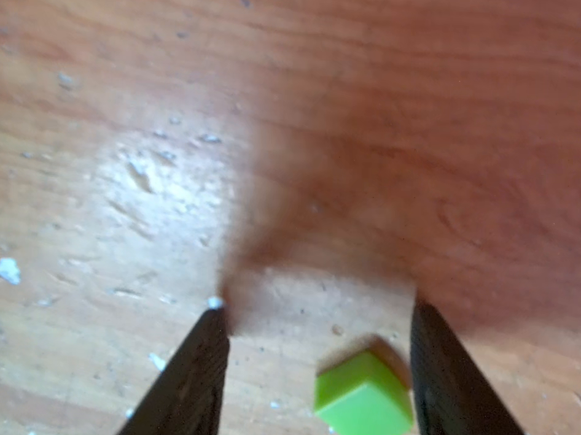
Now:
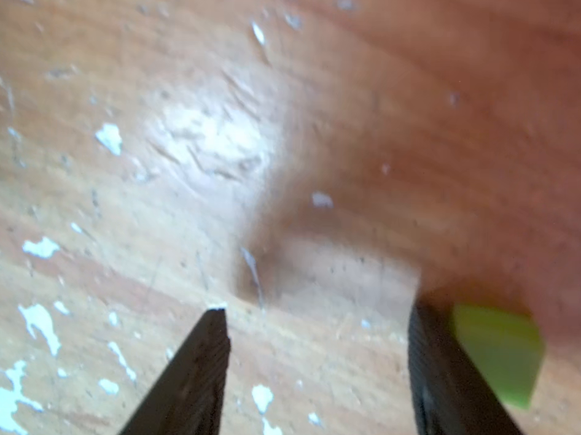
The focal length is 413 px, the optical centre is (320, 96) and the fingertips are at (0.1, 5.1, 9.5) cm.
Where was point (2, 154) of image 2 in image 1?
out of view
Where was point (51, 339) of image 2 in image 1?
out of view
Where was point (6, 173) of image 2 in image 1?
out of view
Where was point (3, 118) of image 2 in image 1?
out of view
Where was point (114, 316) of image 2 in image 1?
out of view
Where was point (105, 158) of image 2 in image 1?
[5, 289]
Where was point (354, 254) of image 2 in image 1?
[253, 345]
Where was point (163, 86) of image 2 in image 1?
[54, 219]
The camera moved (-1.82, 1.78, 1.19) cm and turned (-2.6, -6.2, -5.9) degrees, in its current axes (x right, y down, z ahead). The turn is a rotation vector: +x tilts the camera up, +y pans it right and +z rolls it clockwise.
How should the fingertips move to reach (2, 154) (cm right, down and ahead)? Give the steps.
In image 1: out of view, so can't triangulate
Depth by eye: about 10.5 cm
Right of the camera = (x - centre x) * depth / focal length = (2 - 320) * 10.5 / 413 = -8.1 cm
Down from the camera = (y - centre y) * depth / focal length = (154 - 96) * 10.5 / 413 = 1.5 cm
Offset = (right, down, depth) - fingertips = (-8.1, 1.5, 10.5) - (0.1, 5.1, 9.5) = (-8.2, -3.6, 1.0) cm
If I closed now, would that point be between the fingertips? no
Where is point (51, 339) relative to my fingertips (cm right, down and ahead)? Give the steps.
In image 1: out of view, so can't triangulate
Depth by eye: about 12.8 cm
Right of the camera: about -8.3 cm
Down from the camera: about 7.0 cm
Offset = (right, down, depth) - fingertips = (-8.3, 7.0, 12.8) - (0.1, 5.1, 9.5) = (-8.4, 1.9, 3.3) cm
If I closed now, would that point be between the fingertips? no
